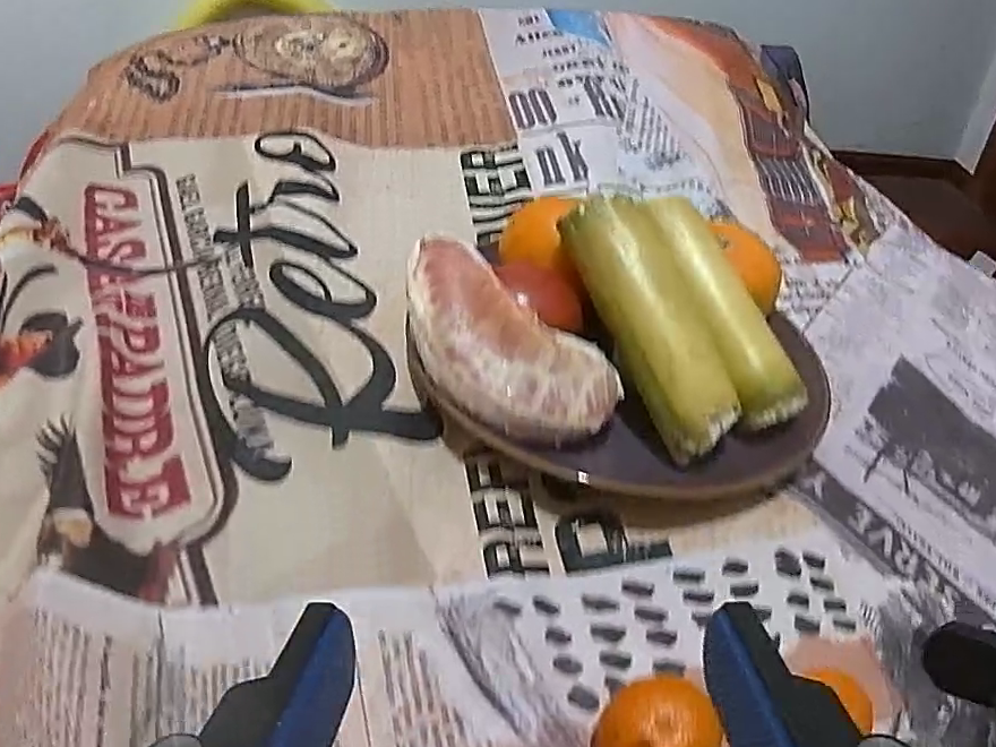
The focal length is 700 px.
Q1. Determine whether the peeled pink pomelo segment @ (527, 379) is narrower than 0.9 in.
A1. No

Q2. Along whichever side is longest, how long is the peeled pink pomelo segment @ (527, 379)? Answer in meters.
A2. 0.093 m

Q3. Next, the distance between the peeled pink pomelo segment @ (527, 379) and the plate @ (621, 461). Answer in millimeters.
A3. 46 mm

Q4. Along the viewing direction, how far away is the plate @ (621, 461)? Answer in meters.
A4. 0.256 m

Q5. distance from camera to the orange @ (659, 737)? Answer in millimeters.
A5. 179 mm

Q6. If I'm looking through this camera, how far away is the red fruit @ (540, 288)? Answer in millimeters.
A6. 280 mm

